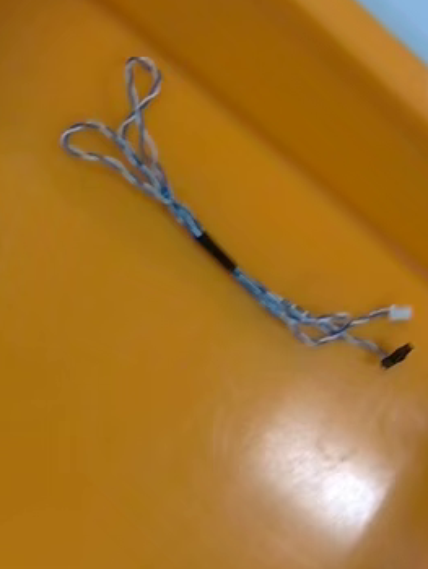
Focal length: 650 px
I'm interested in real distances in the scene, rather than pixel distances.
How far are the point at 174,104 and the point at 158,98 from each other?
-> 0.3 in
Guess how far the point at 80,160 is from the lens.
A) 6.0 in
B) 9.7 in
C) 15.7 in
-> B
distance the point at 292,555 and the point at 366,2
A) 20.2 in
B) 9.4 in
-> B
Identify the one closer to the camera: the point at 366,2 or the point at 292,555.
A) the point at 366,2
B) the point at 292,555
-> B
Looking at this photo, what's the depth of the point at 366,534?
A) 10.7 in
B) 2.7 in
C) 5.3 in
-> A
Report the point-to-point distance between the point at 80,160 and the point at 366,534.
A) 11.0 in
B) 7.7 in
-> B
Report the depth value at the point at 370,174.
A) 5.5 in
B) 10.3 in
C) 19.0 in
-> B
